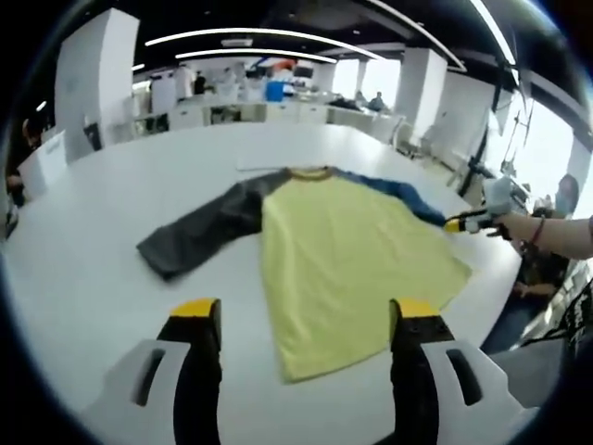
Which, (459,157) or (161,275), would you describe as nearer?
(161,275)

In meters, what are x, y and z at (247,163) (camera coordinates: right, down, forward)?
(-0.152, -0.149, 0.505)

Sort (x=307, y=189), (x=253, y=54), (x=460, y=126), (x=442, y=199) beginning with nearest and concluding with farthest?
(x=307, y=189), (x=442, y=199), (x=460, y=126), (x=253, y=54)

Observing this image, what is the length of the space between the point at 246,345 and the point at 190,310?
0.115 m

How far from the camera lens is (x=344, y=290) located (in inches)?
9.37

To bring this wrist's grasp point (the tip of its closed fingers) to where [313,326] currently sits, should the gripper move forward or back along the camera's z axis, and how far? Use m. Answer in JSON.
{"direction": "forward", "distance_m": 0.070}

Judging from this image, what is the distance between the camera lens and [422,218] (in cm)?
40.1

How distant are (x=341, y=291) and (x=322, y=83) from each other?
6.904 m

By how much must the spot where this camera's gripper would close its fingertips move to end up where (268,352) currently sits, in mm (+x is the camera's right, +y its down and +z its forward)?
(-34, 87, 41)

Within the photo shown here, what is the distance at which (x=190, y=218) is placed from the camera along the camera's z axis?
297 mm

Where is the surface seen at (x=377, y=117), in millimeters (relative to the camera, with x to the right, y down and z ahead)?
(971, -1335, 2219)

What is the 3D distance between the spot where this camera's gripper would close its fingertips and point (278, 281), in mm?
122

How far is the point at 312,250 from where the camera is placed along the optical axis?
0.944ft

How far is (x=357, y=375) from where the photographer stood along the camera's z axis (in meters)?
0.151

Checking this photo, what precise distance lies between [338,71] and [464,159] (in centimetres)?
573.7

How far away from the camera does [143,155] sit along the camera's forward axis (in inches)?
20.80

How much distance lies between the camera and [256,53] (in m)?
4.483

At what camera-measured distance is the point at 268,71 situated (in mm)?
4437

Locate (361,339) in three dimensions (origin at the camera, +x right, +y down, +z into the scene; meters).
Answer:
(0.065, 0.136, 0.185)

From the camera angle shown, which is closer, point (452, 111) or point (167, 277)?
point (167, 277)

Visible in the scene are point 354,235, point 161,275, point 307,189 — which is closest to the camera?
point 161,275

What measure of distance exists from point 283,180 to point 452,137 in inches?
185.27

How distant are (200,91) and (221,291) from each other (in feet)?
19.563

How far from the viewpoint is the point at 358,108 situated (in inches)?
95.52

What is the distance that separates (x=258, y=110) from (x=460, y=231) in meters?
2.692

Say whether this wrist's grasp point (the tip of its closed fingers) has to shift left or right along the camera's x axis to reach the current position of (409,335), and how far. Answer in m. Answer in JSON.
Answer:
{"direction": "right", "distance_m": 0.051}

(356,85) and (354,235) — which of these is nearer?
(354,235)
